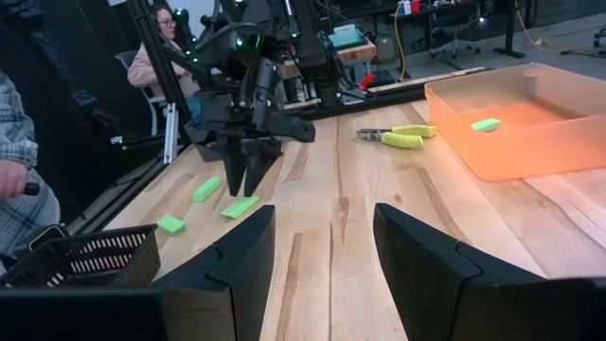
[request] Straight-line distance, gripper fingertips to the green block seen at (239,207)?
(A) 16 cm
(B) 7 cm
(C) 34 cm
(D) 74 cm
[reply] (C)
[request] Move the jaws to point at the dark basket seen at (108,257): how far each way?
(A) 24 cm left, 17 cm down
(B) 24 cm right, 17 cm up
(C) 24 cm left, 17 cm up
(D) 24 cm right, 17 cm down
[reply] (A)
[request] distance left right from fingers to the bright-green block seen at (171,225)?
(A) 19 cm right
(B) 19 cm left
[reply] (B)
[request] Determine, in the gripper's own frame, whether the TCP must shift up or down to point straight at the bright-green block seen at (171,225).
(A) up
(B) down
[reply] (B)
